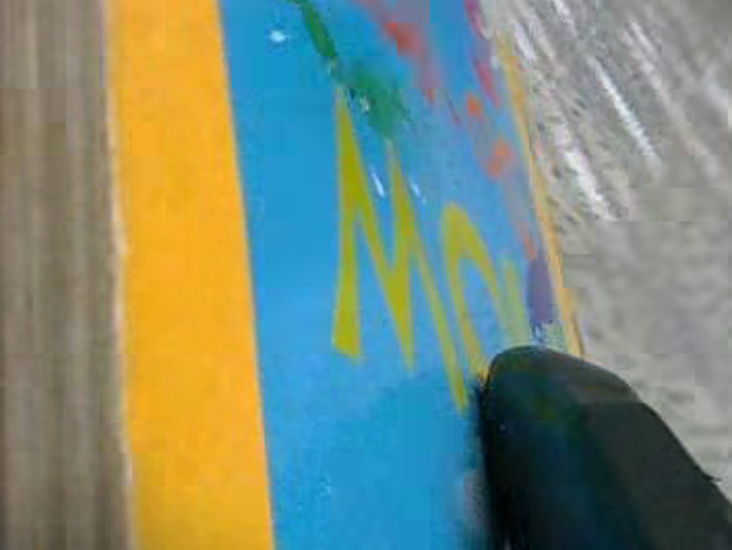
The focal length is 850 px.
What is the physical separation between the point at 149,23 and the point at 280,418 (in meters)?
0.032

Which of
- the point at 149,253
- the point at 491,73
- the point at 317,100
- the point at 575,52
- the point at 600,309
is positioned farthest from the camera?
the point at 575,52

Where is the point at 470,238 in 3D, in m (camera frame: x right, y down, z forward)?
(0.014, -0.005, 0.117)

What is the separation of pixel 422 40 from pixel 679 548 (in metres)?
0.087

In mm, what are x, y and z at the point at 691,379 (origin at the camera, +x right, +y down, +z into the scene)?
(127, 41, 327)

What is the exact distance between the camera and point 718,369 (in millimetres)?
345

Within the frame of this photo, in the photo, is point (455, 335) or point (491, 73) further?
point (491, 73)

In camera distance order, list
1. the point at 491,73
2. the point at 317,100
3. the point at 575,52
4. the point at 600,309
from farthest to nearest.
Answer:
1. the point at 575,52
2. the point at 600,309
3. the point at 491,73
4. the point at 317,100

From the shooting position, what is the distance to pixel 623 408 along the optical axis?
8.1 centimetres

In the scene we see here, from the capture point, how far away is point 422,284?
9.3cm

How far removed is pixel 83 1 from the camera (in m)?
0.062

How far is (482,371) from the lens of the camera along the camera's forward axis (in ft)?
0.335

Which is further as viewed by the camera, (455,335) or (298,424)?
(455,335)

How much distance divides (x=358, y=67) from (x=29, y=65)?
4.5 cm

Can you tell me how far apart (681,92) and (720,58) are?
138mm

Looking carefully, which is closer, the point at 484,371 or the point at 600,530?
the point at 600,530

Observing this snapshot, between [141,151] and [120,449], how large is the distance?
2.2cm

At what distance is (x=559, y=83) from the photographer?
43.1 cm

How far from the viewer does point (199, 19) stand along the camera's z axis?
7.0cm

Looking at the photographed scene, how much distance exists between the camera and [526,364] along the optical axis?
0.307ft

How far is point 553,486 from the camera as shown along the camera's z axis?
0.251 feet

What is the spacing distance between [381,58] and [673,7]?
2.038 ft

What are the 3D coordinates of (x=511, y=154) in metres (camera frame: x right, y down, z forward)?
(0.028, -0.024, 0.166)
